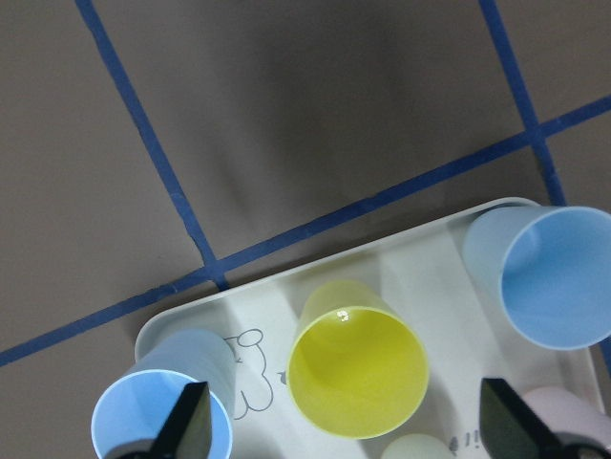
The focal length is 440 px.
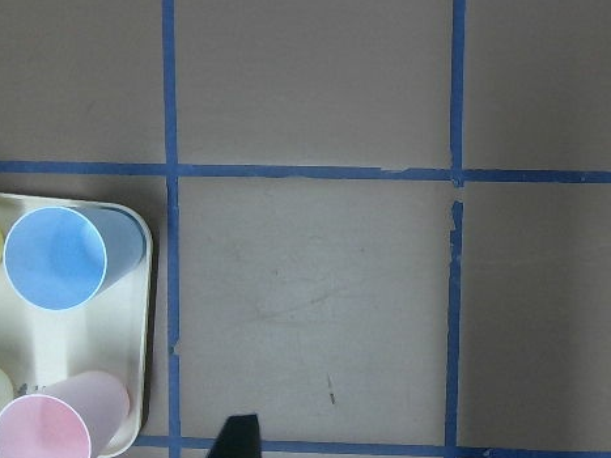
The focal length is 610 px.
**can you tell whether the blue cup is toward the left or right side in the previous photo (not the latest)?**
right

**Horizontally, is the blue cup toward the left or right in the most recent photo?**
left

